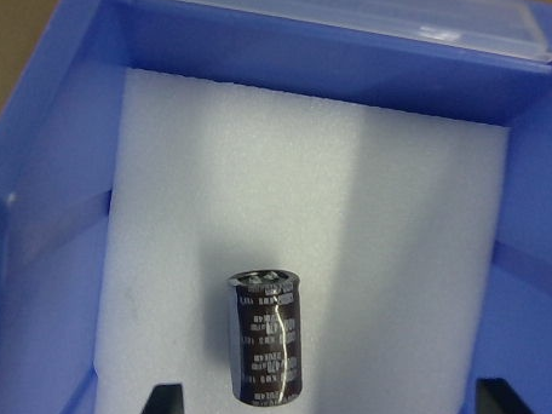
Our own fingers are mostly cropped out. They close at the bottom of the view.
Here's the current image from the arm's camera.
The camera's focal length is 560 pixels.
To be in line with the capacitor at [264, 309], the fingertips should slide 2.0 centimetres to the left.
Projected onto the approach axis, the distance from the fingertips to the capacitor at [264, 309] comes to 6.6 centimetres.
